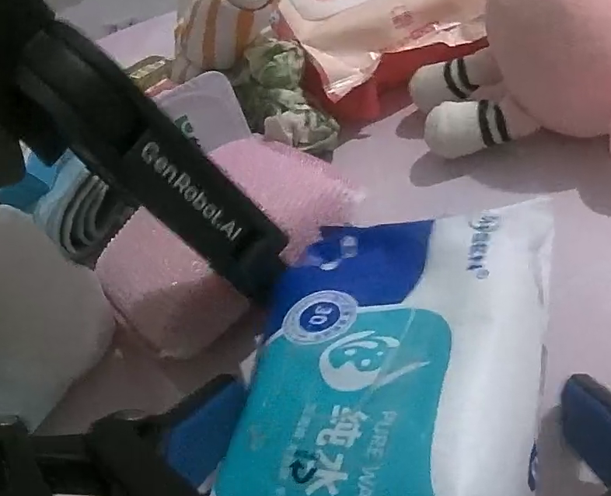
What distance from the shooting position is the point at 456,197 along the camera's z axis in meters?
0.241

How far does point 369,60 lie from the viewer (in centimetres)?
28.0

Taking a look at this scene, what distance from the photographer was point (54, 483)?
8.0 cm

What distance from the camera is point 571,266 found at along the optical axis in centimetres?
20.1

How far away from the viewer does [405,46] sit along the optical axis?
0.921ft

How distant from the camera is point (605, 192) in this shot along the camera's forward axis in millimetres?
220

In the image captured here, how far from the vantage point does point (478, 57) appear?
0.806ft

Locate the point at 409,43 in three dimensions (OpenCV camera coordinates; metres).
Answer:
(0.050, -0.105, 0.281)

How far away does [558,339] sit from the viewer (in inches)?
7.13

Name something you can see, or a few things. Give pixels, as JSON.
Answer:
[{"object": "wet-wipe pack", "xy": [393, 387]}, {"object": "pink plush toy", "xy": [580, 37]}]
